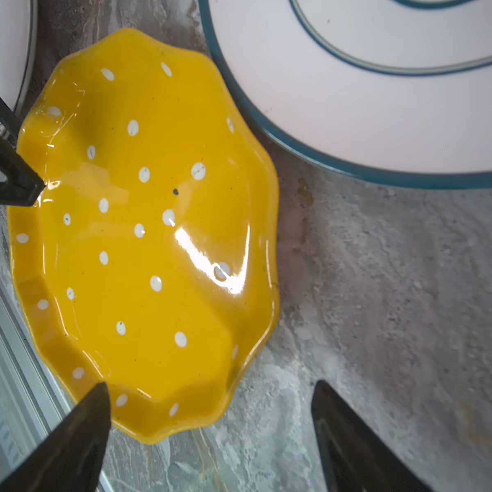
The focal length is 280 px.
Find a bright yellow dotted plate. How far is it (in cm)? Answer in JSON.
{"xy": [145, 272], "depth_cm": 15.6}
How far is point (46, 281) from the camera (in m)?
0.202
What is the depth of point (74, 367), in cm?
18.2
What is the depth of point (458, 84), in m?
0.087
